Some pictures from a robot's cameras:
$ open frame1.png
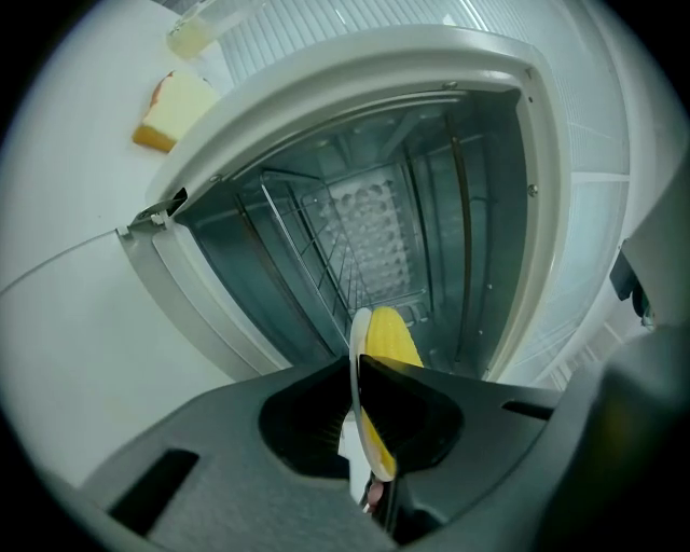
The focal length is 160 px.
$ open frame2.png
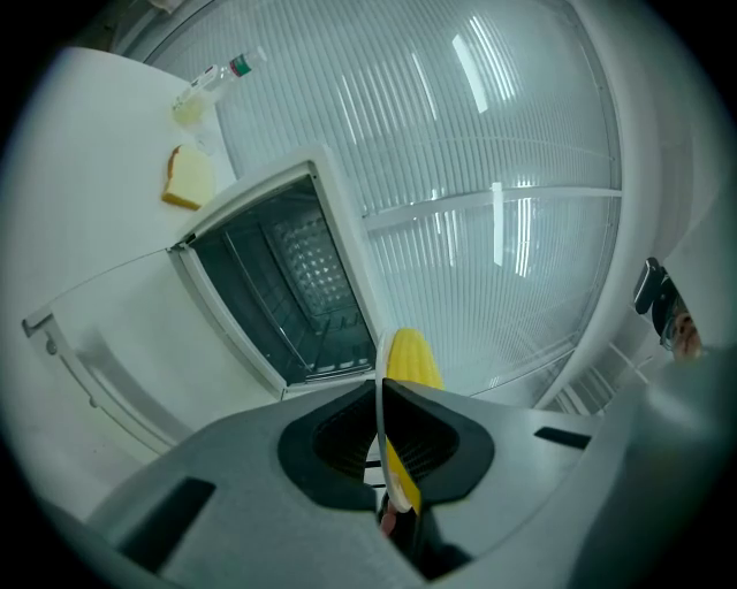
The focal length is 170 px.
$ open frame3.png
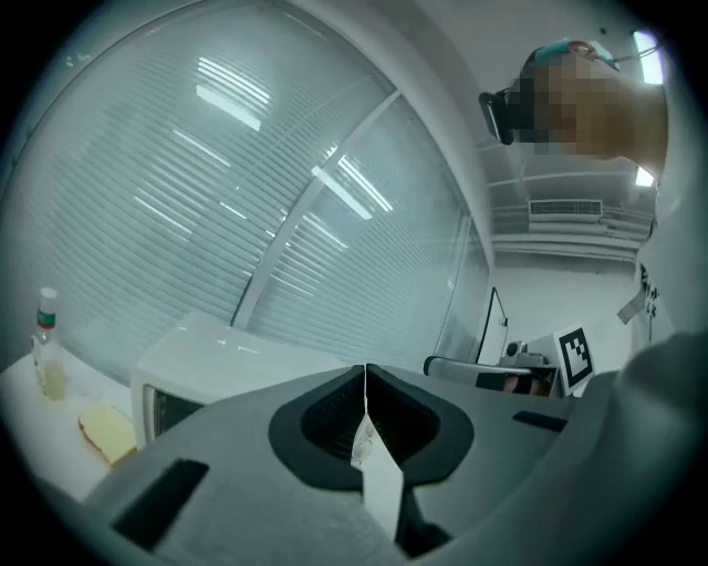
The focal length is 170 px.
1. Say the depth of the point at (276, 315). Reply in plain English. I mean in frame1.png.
Depth: 16.4cm.
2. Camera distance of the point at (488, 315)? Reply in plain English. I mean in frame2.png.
Close to 60.1cm.
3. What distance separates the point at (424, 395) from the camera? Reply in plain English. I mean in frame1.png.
I'd estimate 5.1cm.
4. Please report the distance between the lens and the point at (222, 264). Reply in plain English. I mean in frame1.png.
11.9cm or so.
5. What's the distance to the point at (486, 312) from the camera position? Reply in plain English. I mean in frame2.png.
Estimated at 59.1cm.
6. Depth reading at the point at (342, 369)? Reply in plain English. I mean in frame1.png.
8.6cm or so.
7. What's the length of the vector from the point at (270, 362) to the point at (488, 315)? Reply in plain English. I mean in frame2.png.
They're about 72.0cm apart.
